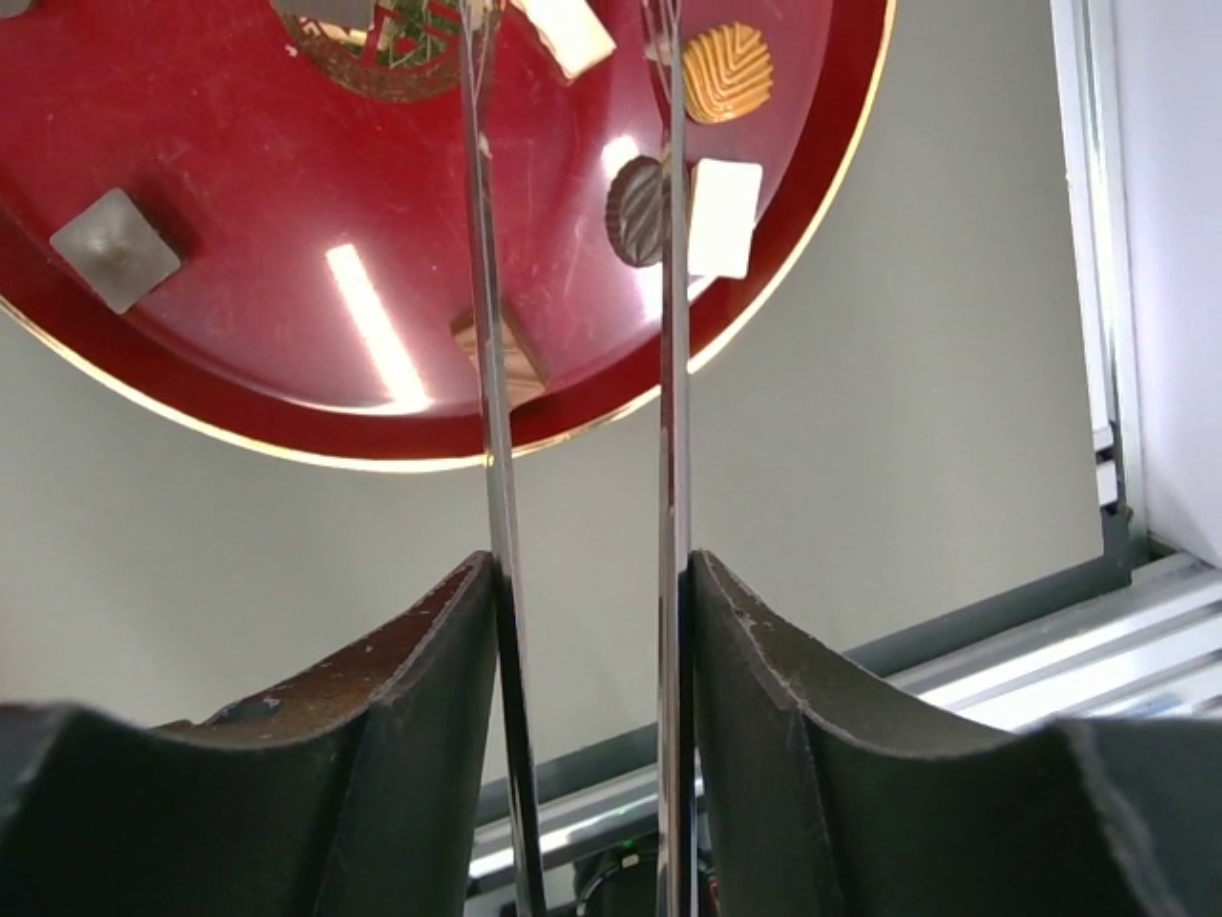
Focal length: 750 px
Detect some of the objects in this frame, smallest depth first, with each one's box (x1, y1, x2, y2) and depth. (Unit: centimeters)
- gray square chocolate: [52, 189, 181, 313], 22.3 cm
- gold leaf-shaped chocolate: [682, 23, 773, 124], 23.0 cm
- white rectangular chocolate: [687, 159, 764, 279], 24.3 cm
- round brown chocolate: [605, 157, 664, 267], 24.4 cm
- red round tray: [0, 0, 894, 470], 24.5 cm

